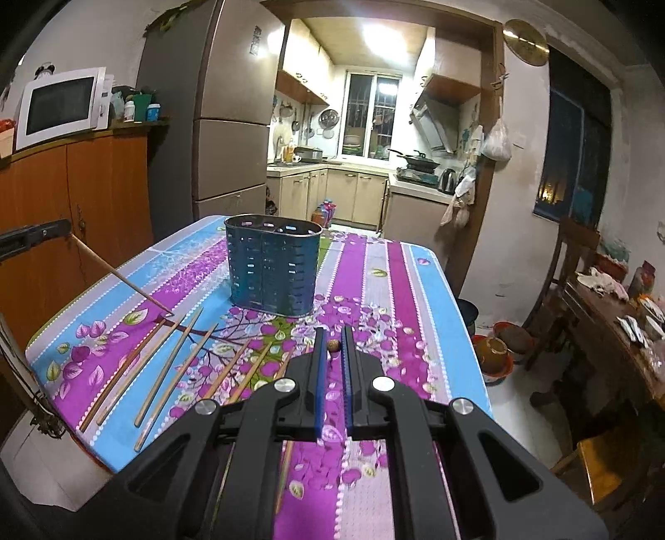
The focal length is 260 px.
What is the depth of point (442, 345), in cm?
38.2
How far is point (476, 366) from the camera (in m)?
0.340
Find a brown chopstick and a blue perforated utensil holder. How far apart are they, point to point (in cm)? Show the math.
Brown chopstick: at (197, 314), depth ≈ 37.7 cm
Blue perforated utensil holder: at (273, 254), depth ≈ 35.7 cm
Difference across the image ≈ 17.0 cm
Depth difference = 37.7 − 35.7 = 2.0 cm
Straight-line distance = √(difference across the image² + depth difference²) = √(17.0² + 2.0²) = 17.1 cm
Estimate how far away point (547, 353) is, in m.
1.347
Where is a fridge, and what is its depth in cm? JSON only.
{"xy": [204, 137], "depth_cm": 83.7}
